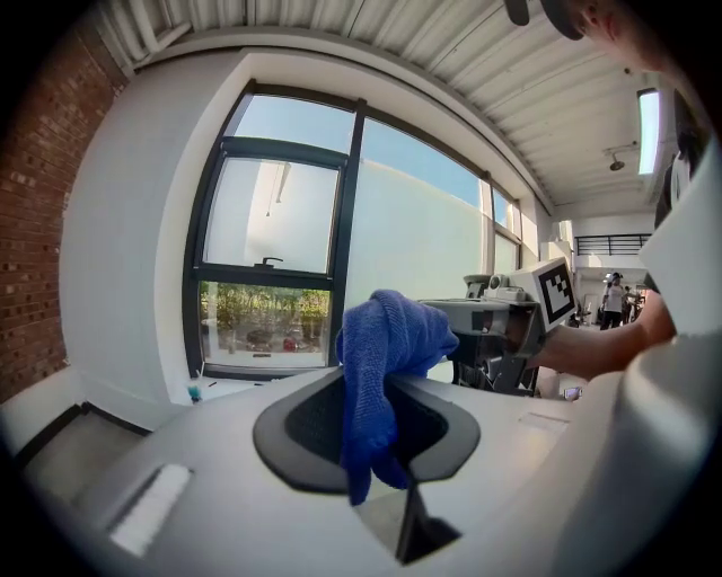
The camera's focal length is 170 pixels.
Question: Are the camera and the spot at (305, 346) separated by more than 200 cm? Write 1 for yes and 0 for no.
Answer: 0

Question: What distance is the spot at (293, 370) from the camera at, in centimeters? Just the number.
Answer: 105.5

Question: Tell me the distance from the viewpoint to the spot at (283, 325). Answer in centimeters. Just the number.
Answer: 106.6

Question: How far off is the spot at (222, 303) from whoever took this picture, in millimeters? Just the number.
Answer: 925

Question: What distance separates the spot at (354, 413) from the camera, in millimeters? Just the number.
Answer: 77

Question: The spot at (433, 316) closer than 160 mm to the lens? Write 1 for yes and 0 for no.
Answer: 1

